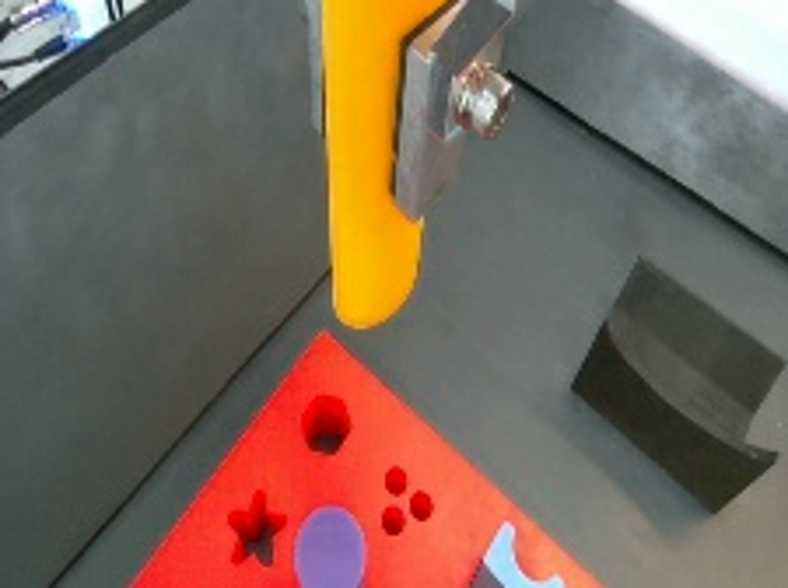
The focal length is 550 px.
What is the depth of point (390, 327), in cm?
48.3
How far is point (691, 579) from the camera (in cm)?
38.4
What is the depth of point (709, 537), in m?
0.397
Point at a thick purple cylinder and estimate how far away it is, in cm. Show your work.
Position in the image: (330, 547)
Edge pixels: (299, 584), (362, 584)
Apparent size = 362 - 299 = 63 px
Actual size ~ 2.8 cm
Depth = focal length * actual size / apparent size = 550 * 2.8 / 63 = 24.4 cm
